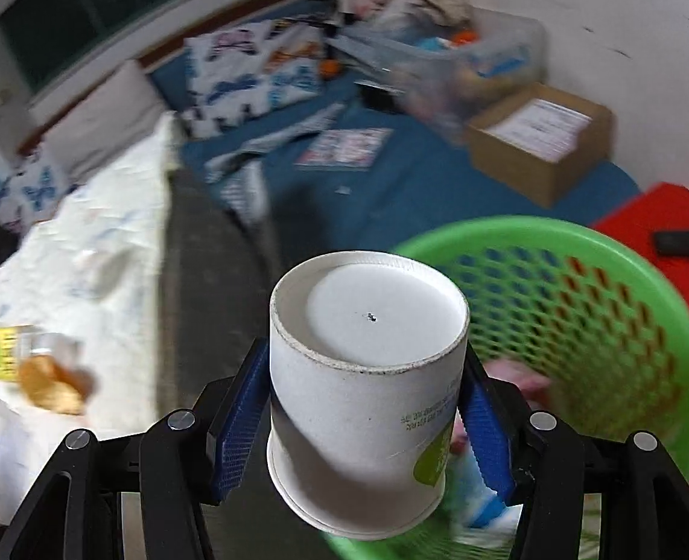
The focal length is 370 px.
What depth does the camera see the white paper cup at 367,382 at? 8.2 centimetres.
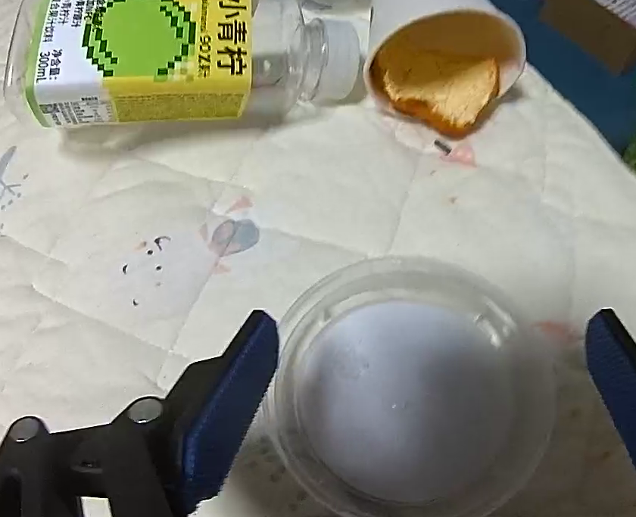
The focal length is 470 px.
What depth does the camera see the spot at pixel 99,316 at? 17.5 centimetres.
